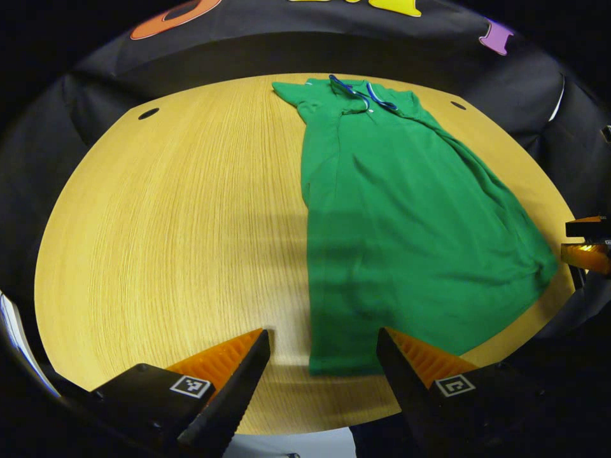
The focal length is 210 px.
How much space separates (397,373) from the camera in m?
0.080

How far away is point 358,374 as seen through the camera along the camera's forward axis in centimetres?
12.4

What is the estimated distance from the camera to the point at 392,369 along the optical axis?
87 mm

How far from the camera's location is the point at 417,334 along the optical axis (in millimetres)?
135

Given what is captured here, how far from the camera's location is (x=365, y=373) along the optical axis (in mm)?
124

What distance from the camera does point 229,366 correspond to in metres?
0.080

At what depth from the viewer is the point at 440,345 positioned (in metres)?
0.126

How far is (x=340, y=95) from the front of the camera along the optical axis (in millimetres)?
335
